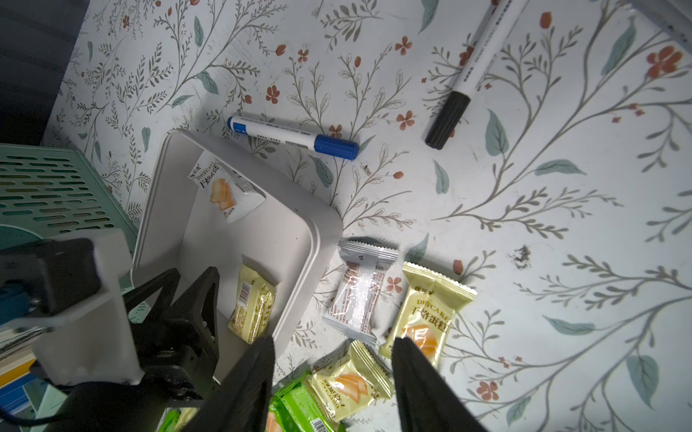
<question>Mirror this picture across its vertical midline: is the black cap at [450, 114] now left or right of centre?</question>
<answer>left</answer>
<question>Which of the gripper's sides, left or right, faces away from the black cap at [450, 114] from the wrist camera's view?</question>
<answer>left</answer>
